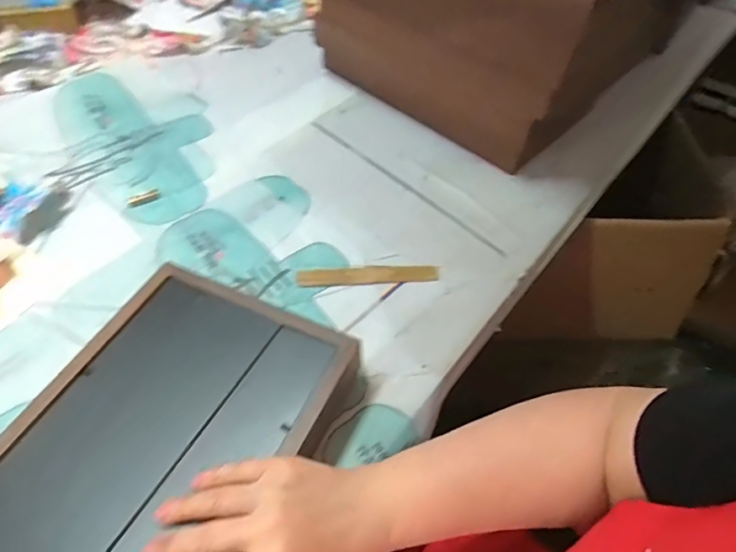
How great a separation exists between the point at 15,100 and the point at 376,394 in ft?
1.978

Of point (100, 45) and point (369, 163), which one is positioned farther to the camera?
point (100, 45)

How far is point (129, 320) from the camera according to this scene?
0.407 m

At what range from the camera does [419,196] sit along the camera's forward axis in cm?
59.4

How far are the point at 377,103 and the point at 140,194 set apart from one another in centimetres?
34.9

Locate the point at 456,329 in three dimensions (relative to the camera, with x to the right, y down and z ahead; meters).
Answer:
(0.087, 0.053, 0.488)

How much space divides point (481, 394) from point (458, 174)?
58.7cm

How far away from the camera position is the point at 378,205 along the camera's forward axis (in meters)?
0.587

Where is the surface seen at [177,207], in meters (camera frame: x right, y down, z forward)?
(-0.219, -0.079, 0.570)

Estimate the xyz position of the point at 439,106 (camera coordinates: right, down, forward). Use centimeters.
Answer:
(9.4, -22.3, 65.0)

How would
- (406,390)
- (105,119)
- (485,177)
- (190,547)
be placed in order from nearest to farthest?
(190,547) → (406,390) → (485,177) → (105,119)

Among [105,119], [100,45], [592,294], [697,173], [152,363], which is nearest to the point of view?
[152,363]

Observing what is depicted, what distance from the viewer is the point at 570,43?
464mm

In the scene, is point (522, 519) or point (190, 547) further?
point (522, 519)

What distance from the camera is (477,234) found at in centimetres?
55.8

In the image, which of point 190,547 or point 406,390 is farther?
point 406,390

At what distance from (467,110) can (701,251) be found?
370 mm

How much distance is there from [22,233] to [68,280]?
0.084 m

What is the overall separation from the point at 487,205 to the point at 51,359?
464 mm

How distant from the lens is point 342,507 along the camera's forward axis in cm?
31.2

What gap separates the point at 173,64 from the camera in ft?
2.444

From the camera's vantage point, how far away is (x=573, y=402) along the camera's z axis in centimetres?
37.9

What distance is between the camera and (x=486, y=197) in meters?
0.572
